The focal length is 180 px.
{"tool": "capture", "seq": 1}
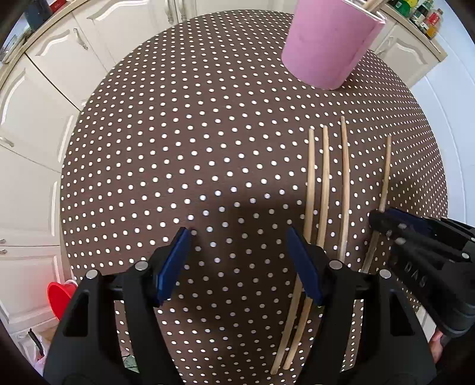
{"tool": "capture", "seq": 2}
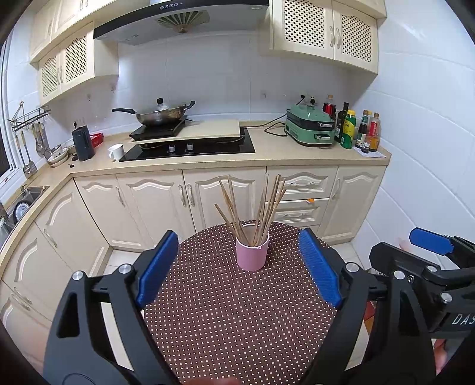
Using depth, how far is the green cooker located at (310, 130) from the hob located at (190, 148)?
~0.641 metres.
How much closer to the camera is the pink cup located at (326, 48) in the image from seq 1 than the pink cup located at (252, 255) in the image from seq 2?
0.295 metres.
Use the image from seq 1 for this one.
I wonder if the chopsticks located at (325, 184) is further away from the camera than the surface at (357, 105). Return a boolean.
False
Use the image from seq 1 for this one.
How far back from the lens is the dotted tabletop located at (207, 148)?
~0.139 metres.
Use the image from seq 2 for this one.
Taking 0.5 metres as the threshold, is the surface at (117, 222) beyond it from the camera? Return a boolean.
True
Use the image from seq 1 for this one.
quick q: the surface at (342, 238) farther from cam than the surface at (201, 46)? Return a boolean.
False
